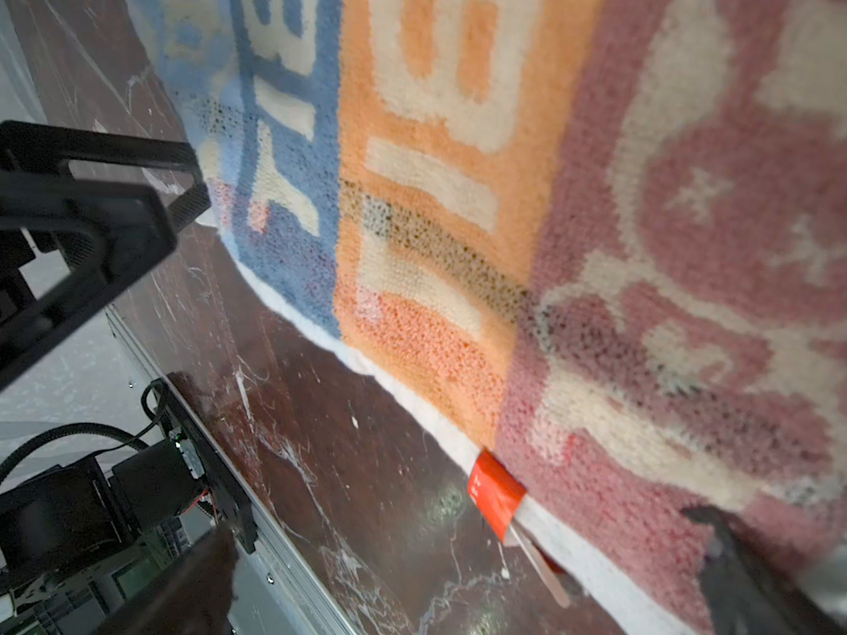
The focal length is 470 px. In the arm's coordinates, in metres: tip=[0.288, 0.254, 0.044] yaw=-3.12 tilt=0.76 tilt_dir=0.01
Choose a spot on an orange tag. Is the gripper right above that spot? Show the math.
Orange tag: pixel (496, 493)
Spot straight below the gripper: (546, 457)
Error right in the image ≈ -0.013 m
Error up in the image ≈ -0.021 m
Image right, in the arm's axes = (cos(yaw), sin(yaw)) = (cos(-3.12), sin(-3.12)) = (-1.000, -0.022)
Image up, in the arm's axes = (-sin(yaw), cos(yaw)) = (0.022, -1.000)
Move = error right × image right + error up × image up = -0.013 × (-1.000, -0.022) + (-0.021) × (0.022, -1.000) = (0.013, 0.021) m
Goal = tip + move = (0.288, 0.254) + (0.013, 0.021) = (0.301, 0.275) m
Distance to move = √(0.013² + 0.021²) = 0.025 m
Lined up (within 0.02 m)? 0.025 ≥ 0.02, so no
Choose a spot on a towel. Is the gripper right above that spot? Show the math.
Towel: pixel (678, 153)
Spot straight below the gripper: (546, 457)
Error right in the image ≈ 0.018 m
Error up in the image ≈ 0.071 m
Image right, in the arm's axes = (cos(yaw), sin(yaw)) = (cos(-3.12), sin(-3.12)) = (-1.000, -0.022)
Image up, in the arm's axes = (-sin(yaw), cos(yaw)) = (0.022, -1.000)
Move = error right × image right + error up × image up = 0.018 × (-1.000, -0.022) + 0.071 × (0.022, -1.000) = (-0.016, -0.071) m
Goal = tip + move = (0.288, 0.254) + (-0.016, -0.071) = (0.272, 0.183) m
Distance to move = √((-0.016)² + (-0.071)²) = 0.073 m
Lined up (within 0.02 m)? 0.073 ≥ 0.02, so no
